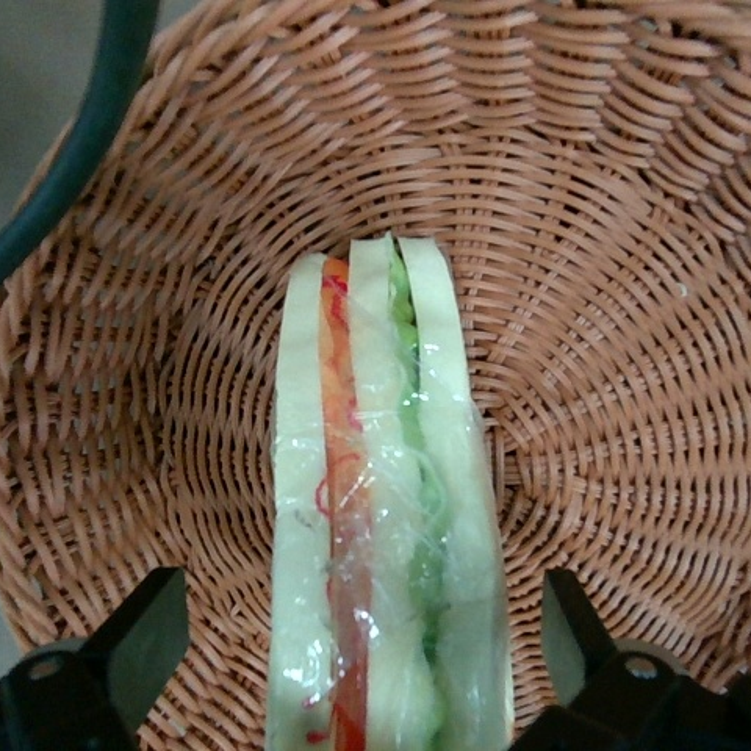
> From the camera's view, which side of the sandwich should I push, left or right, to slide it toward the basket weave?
Left.
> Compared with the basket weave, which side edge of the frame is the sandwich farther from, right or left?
Right.
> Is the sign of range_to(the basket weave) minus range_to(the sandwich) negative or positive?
Positive.
